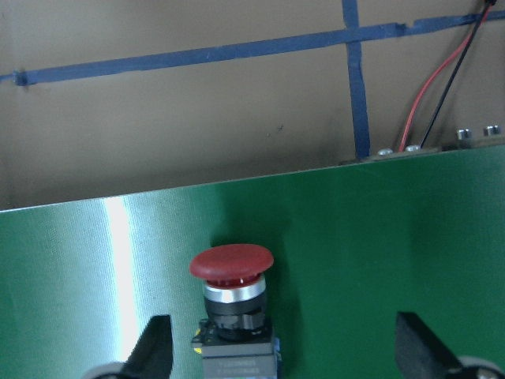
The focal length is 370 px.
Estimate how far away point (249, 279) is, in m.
0.18
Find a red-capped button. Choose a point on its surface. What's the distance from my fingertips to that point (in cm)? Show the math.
Where the fingertips would meet: pixel (281, 321), depth ≈ 16.0 cm
Red-capped button: pixel (239, 260), depth ≈ 17.5 cm
Forward = object depth − fingertip depth = 17.5 − 16.0 = 1.5 cm
Right of the fingertips ≈ -1.9 cm
Down from the fingertips ≈ -2.4 cm
Total distance = √(forward² + right² + down²) = √(1.5² + (-1.9)² + (-2.4)²) = 3.4 cm
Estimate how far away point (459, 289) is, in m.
0.18
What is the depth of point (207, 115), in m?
0.26
